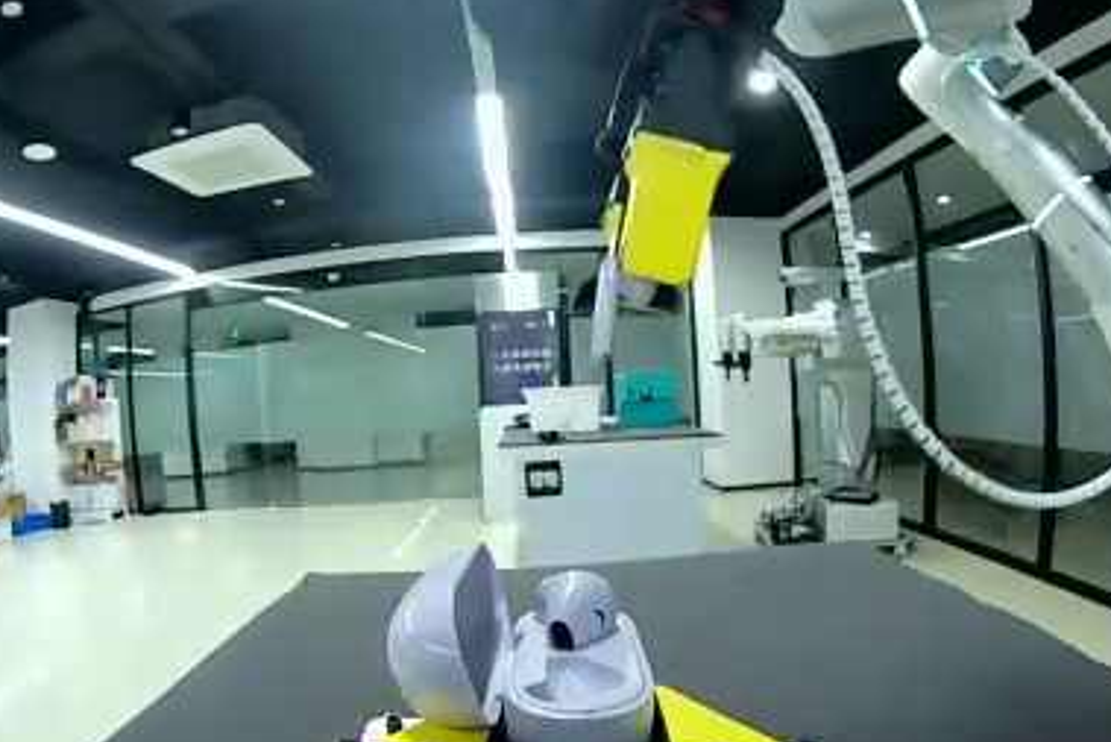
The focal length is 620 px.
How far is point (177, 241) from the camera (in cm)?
392.8
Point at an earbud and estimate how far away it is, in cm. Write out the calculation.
Position in the image: (573, 599)
Opposite edges: (537, 611), (617, 611)
Size in pixels = 617 - 537 = 80 px
Real size: about 1.5 cm
Depth = focal length * real size / size in pixels = 620 * 1.5 / 80 = 11.6 cm
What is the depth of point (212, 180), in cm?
283.8
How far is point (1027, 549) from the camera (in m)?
2.488
